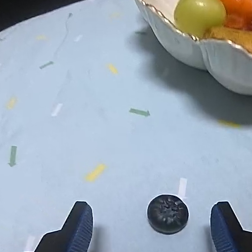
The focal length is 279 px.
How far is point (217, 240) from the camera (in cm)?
11.3
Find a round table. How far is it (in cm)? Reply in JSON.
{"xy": [19, 110], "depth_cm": 21.1}
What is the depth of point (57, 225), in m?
0.15
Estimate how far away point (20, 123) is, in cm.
20.1
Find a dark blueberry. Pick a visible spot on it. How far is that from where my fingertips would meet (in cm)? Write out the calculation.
Where the fingertips would meet: at (150, 209), depth ≈ 13.1 cm
Dark blueberry: at (167, 214), depth ≈ 13.9 cm
Ahead = object depth − fingertip depth = 13.9 − 13.1 = 0.8 cm
Right of the fingertips ≈ 0.9 cm
Down from the fingertips ≈ 0.5 cm
Total distance = √(ahead² + right² + down²) = √(0.8² + 0.9² + 0.5²) = 1.3 cm
